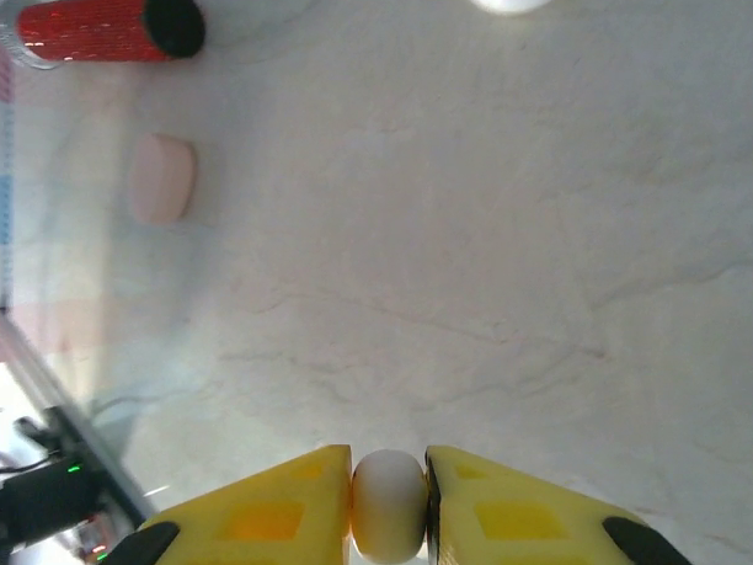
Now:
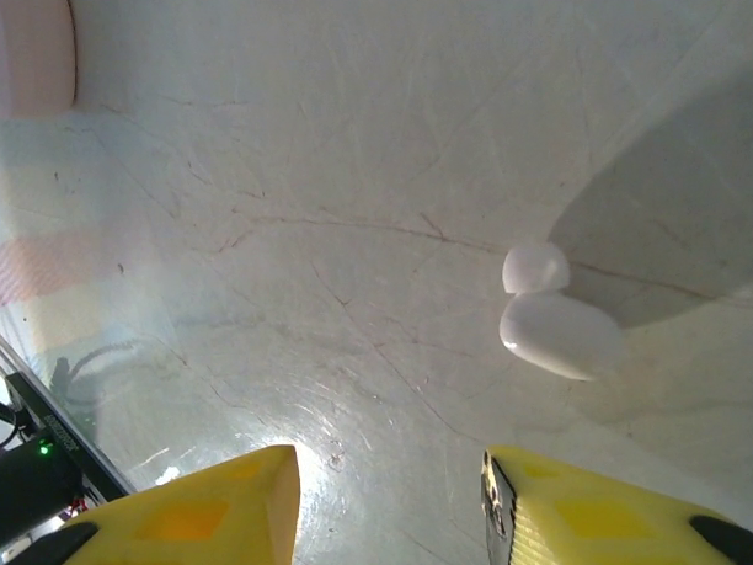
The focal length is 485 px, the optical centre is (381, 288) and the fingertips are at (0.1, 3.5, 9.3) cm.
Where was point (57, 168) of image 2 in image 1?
[154, 252]
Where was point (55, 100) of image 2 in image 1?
[172, 214]
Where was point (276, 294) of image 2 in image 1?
[292, 339]
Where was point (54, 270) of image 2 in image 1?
[129, 321]
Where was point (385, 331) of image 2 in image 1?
[351, 359]
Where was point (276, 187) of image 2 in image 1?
[301, 278]
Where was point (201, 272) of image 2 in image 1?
[244, 325]
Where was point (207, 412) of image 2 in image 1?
[229, 423]
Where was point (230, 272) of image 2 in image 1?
[264, 325]
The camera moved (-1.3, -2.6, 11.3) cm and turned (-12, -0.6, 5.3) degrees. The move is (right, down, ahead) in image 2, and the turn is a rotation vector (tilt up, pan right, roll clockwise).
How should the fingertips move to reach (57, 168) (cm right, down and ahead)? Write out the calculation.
Same point in image 1: (154, 252)
Lens distortion: small
Without the rotation = (154, 252) rotated by (12, 0.6, -5.3) degrees = (145, 169)
Disparity in x = 145 - 57 = 88 px
Pixels from centre = 145 - 381 = -236 px
Depth = (focal length · move right - pixels from centre · move ahead) / disparity = (485 · (-1.3) - (-236) · 11.3) / 88 = (-630.5 - (-2666.8)) / 88 = 2036.3 / 88 = 23.1 cm
Right of the camera ≈ -15.6 cm
Down from the camera ≈ -5.8 cm
Offset = (right, down, depth) - fingertips = (-15.6, -5.8, 23.1) - (0.1, 3.5, 9.3) = (-15.7, -9.3, 13.8) cm
If I closed now, would that point be between the fingertips? no
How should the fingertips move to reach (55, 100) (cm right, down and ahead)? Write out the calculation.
Same point in image 1: (172, 214)
Lens distortion: small
Without the rotation = (172, 214) rotated by (12, 0.6, -5.3) degrees = (156, 127)
Disparity in x = 156 - 55 = 101 px
Pixels from centre = 156 - 381 = -225 px
Depth = (focal length · move right - pixels from centre · move ahead) / disparity = (485 · (-1.3) - (-225) · 11.3) / 101 = (-630.5 - (-2542.5)) / 101 = 1912 / 101 = 18.9 cm
Right of the camera ≈ -12.9 cm
Down from the camera ≈ -7.4 cm
Offset = (right, down, depth) - fingertips = (-12.9, -7.4, 18.9) - (0.1, 3.5, 9.3) = (-13.0, -10.9, 9.6) cm
If I closed now, would that point be between the fingertips? no
